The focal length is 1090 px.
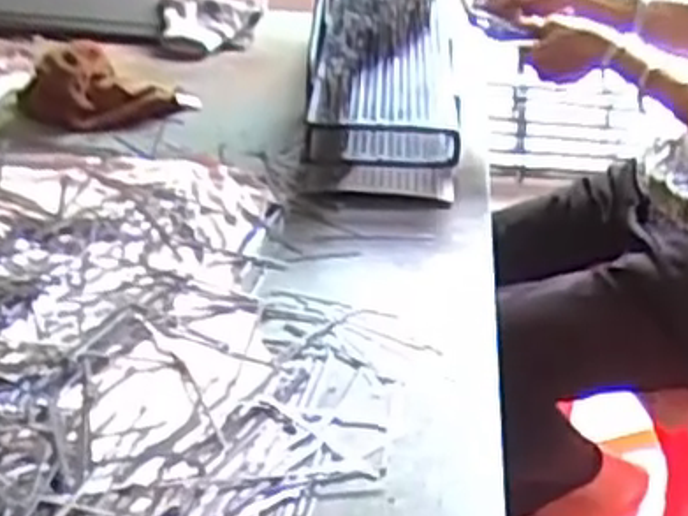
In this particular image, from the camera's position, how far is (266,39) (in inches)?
67.65

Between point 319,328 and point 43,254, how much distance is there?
0.889 ft

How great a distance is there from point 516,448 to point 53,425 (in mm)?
522

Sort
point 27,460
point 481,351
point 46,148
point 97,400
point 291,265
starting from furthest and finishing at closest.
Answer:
point 46,148 → point 291,265 → point 481,351 → point 97,400 → point 27,460

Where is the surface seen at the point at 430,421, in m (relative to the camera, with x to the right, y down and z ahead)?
(0.061, 0.116, 0.774)

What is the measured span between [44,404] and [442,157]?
0.504 metres

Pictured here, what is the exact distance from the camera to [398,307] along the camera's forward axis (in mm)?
909

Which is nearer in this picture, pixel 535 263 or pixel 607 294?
pixel 607 294

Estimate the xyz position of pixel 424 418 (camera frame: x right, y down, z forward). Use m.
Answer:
(0.058, 0.114, 0.775)

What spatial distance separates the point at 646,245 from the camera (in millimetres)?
1083

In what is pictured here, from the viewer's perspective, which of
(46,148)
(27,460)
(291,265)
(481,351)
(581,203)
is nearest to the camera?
(27,460)

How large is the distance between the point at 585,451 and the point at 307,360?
481 millimetres

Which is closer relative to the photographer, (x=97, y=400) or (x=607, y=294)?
(x=97, y=400)

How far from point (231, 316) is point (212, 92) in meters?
0.628

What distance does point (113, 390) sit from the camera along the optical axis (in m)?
0.792

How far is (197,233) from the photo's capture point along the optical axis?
102.1 centimetres

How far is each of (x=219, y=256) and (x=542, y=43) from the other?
1.647 feet

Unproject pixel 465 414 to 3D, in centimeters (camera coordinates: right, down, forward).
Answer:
(8.9, 11.4, 79.5)

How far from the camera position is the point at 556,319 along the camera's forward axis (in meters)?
0.998

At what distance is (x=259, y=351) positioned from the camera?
2.768 feet

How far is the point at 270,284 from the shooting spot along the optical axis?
3.059 feet

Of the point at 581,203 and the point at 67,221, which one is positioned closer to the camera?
the point at 67,221

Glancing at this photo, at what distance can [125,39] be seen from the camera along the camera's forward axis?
1.593 meters
